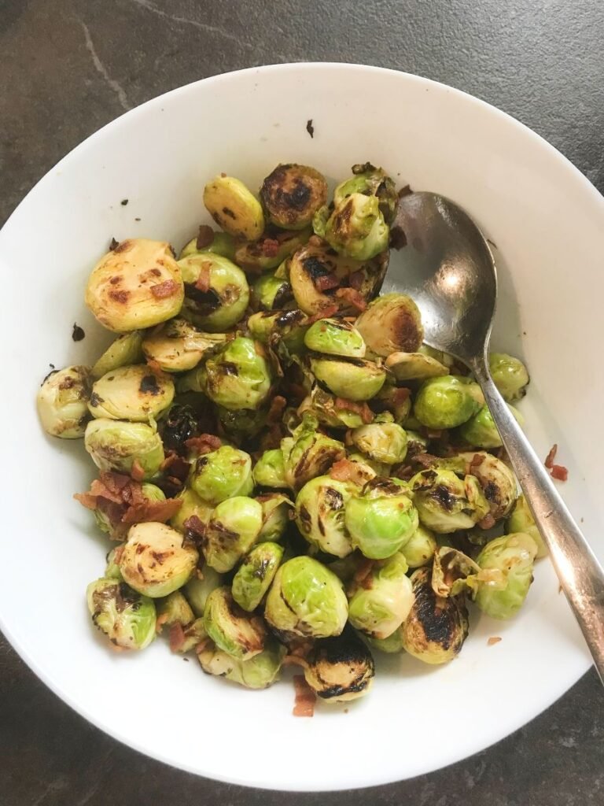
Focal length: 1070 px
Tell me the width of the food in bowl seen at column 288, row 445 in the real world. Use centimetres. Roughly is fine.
Around 20 centimetres across.

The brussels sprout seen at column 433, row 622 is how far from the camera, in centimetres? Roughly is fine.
39 centimetres or so.

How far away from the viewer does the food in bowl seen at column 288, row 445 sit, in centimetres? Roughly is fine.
The food in bowl seen at column 288, row 445 sits about 41 centimetres away.

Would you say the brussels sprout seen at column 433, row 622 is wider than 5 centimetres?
no

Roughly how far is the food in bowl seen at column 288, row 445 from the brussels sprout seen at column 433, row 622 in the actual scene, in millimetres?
I'd say 85 millimetres.

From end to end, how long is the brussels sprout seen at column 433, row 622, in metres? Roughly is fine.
It measures roughly 0.03 metres.

